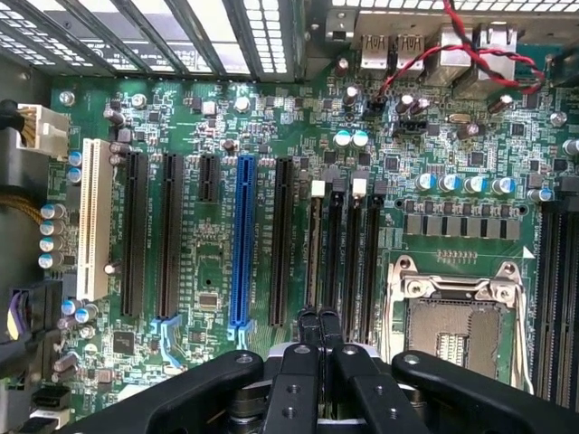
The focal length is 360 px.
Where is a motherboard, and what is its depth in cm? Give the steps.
Position in the image: (230, 205)
Endpoints: (59, 248), (540, 226)
Apparent size = √((540 − 59)² + (248 − 226)²) = 482 px
Real size ≈ 26.6 cm
Distance from the camera = focal length × real size ÷ apparent size = 360 × 26.6 ÷ 482 = 19.9 cm
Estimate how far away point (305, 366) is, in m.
0.099
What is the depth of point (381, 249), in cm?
19.4
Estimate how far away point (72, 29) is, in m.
0.149
